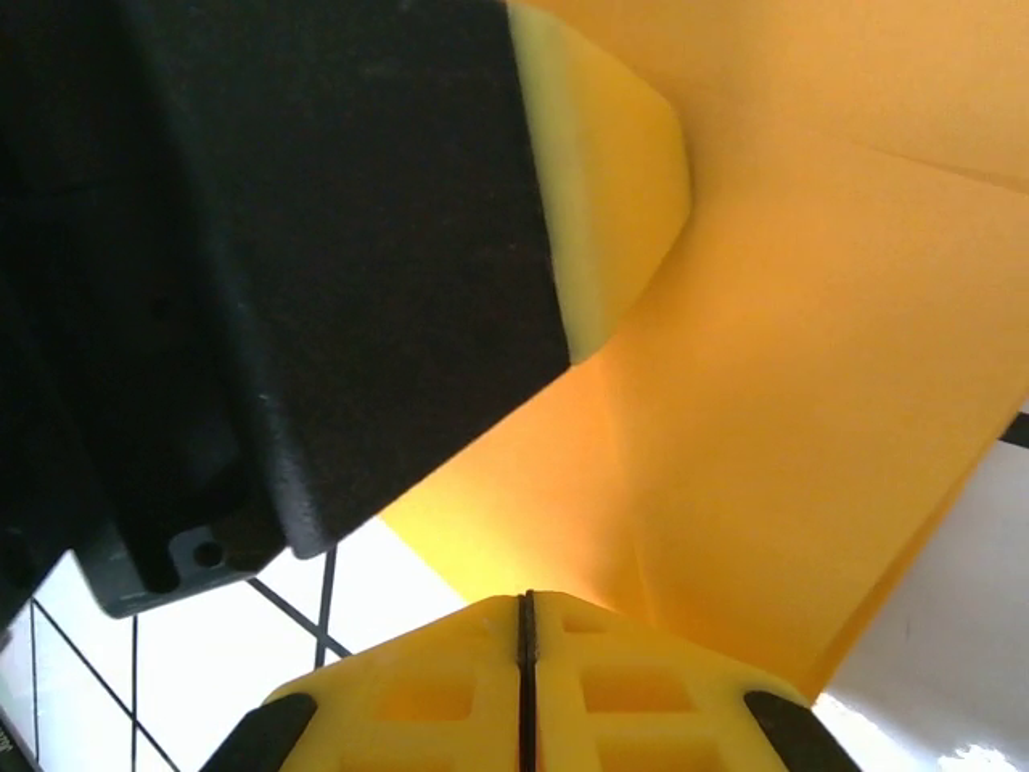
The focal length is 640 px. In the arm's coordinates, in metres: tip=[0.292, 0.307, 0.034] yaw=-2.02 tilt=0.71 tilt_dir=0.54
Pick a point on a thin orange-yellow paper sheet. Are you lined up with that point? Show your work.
Thin orange-yellow paper sheet: pixel (737, 475)
Going straight down, the gripper lands at: (604, 575)
Offset right in the picture ≈ 0.023 m
Offset up in the picture ≈ 0.021 m
Picture right, in the arm's axes = (cos(yaw), sin(yaw)) = (cos(-2.02), sin(-2.02)) = (-0.434, -0.901)
Picture up, in the arm's axes = (-sin(yaw), cos(yaw)) = (0.901, -0.434)
Move = offset right × picture right + offset up × picture up = 0.023 × (-0.434, -0.901) + 0.021 × (0.901, -0.434) = (0.009, -0.030) m
New position = tip + move = (0.292, 0.307) + (0.009, -0.030) = (0.301, 0.277) m
Distance to move = √(0.009² + (-0.030)²) = 0.031 m
Lined up (within 0.02 m)? 0.031 ≥ 0.02, so no
